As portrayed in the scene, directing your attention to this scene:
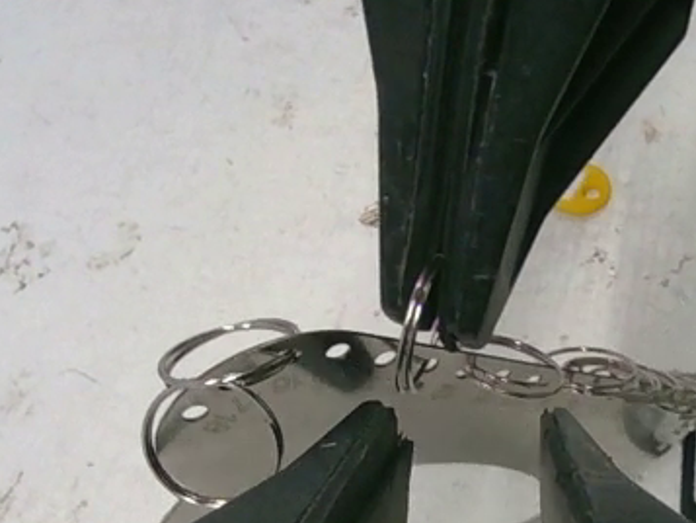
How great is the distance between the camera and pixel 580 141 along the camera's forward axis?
156 millimetres

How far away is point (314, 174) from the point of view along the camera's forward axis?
350 millimetres

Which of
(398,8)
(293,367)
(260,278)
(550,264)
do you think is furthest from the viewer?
(260,278)

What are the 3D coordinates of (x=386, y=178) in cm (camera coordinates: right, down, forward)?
(0.7, -1.3, 13.6)

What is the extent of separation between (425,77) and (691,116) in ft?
0.704

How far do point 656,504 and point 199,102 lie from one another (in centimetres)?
33.5

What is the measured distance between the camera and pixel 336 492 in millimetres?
99

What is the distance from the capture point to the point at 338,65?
37.9 centimetres

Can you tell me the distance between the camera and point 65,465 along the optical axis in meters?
0.319

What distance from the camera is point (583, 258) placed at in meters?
0.288

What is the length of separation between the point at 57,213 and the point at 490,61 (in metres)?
0.302

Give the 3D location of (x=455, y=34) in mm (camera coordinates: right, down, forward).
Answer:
(16, -32, 123)

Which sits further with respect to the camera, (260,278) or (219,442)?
(260,278)

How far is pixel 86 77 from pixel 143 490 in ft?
0.703

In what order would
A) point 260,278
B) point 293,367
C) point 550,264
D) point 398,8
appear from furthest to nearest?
point 260,278, point 550,264, point 293,367, point 398,8

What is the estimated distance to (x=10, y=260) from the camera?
38.3cm

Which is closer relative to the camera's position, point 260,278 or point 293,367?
point 293,367

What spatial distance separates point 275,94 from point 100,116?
0.282 feet

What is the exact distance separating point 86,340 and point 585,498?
0.283 metres

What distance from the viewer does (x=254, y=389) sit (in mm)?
150

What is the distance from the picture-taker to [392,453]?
0.126 meters

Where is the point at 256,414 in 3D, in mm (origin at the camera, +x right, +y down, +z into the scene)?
(-15, 27, 152)

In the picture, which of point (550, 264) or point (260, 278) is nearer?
point (550, 264)
